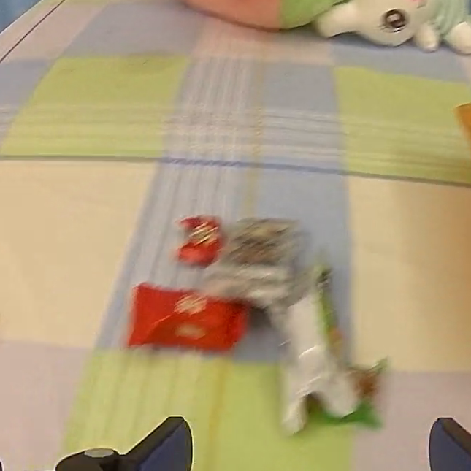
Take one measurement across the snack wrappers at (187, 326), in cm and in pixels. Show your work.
Real size ≈ 3.3 cm
Edge pixels: (185, 348), (192, 290)
Size in pixels = √((192 − 185)² + (348 − 290)²) = 58 px
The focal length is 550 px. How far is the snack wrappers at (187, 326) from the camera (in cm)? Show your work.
Distance = focal length × real size ÷ size in pixels = 550 × 3.3 ÷ 58 = 31.3 cm
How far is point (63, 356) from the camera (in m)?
0.293
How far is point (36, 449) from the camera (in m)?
0.255
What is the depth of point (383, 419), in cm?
29.0
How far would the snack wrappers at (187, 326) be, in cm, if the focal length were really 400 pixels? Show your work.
Distance = focal length × real size ÷ size in pixels = 400 × 3.3 ÷ 58 = 22.8 cm
